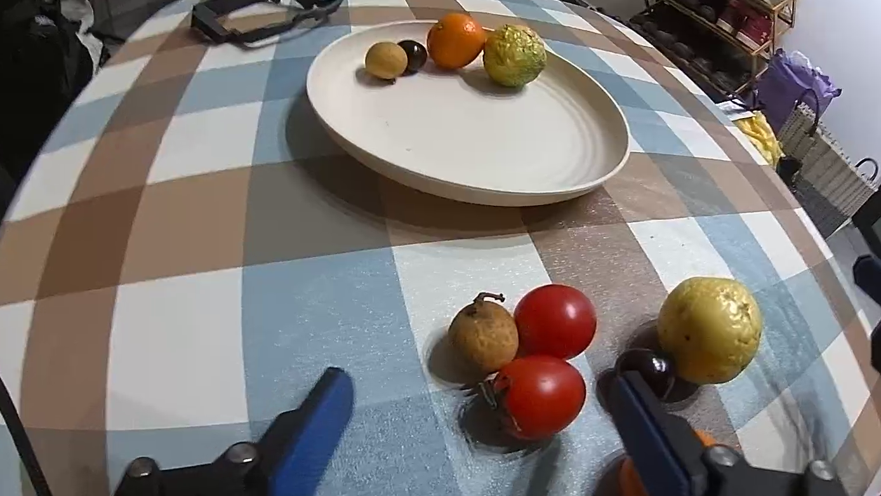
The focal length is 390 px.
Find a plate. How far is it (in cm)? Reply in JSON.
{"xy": [555, 169], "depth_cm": 21.7}
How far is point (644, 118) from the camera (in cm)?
30.4
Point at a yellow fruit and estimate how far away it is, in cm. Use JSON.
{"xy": [710, 331], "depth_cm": 12.7}
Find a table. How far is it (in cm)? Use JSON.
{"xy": [173, 226], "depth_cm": 14.1}
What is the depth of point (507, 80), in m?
0.248
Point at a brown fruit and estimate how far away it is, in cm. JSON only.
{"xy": [483, 337], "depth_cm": 12.5}
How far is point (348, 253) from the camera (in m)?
0.157
